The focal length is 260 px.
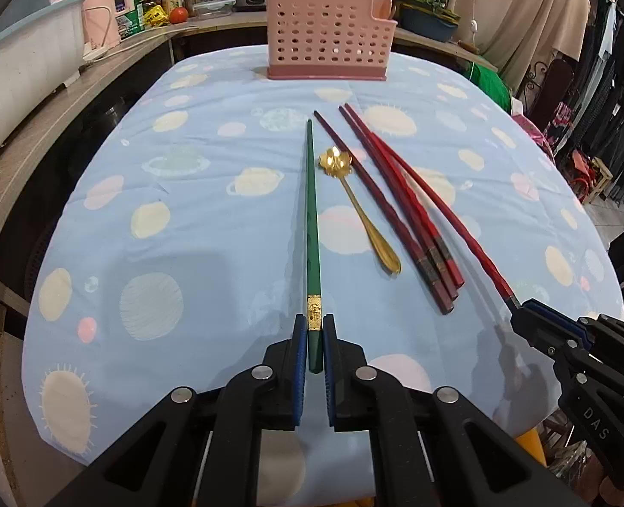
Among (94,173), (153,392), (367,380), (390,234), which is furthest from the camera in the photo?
(94,173)

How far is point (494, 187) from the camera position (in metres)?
0.223

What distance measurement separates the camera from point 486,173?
0.234m

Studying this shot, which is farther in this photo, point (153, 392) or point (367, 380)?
point (153, 392)

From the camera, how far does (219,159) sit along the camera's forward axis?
0.702 ft

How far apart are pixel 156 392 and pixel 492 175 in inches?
13.86

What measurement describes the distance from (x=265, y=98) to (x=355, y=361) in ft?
1.006

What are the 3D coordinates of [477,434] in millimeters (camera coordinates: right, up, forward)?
(42, -47, 46)

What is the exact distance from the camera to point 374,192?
19.7cm

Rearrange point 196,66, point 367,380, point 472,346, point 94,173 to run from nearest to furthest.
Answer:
point 367,380, point 472,346, point 94,173, point 196,66

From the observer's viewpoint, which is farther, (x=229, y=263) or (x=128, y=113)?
(x=128, y=113)

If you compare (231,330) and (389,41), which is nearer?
(231,330)

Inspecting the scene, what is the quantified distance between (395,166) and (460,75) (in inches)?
21.56

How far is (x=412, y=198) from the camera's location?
19.6 cm

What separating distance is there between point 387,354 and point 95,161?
347 millimetres

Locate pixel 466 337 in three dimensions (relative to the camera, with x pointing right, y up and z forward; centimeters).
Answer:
(9.9, -5.4, 14.3)

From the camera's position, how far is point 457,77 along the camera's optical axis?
1.477 feet

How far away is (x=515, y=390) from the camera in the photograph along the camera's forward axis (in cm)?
12.1

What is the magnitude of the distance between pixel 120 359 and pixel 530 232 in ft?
1.164

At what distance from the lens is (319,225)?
181 mm

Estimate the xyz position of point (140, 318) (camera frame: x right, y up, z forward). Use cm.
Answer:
(-10.8, -4.1, 13.7)

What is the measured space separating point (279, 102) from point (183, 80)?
20.9cm

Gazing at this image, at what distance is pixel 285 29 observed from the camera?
0.839 ft
